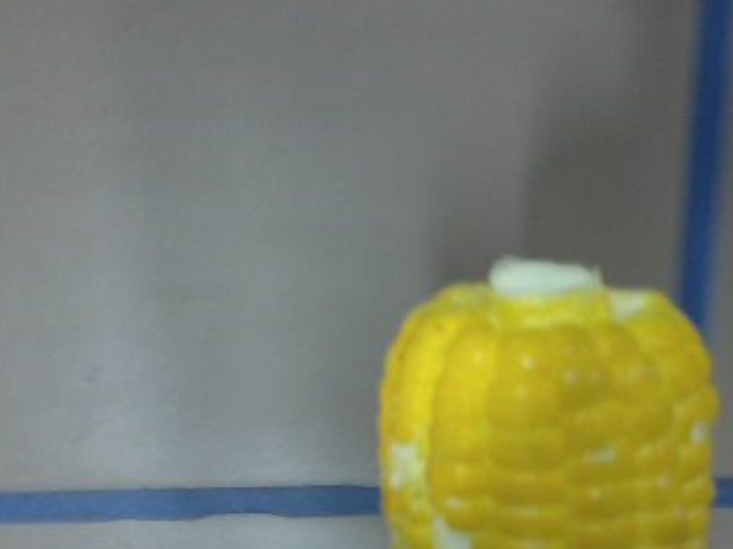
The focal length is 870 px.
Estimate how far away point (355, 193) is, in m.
0.232
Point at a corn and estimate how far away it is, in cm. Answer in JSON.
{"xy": [548, 398], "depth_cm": 11.4}
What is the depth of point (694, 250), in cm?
24.0
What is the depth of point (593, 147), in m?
0.233
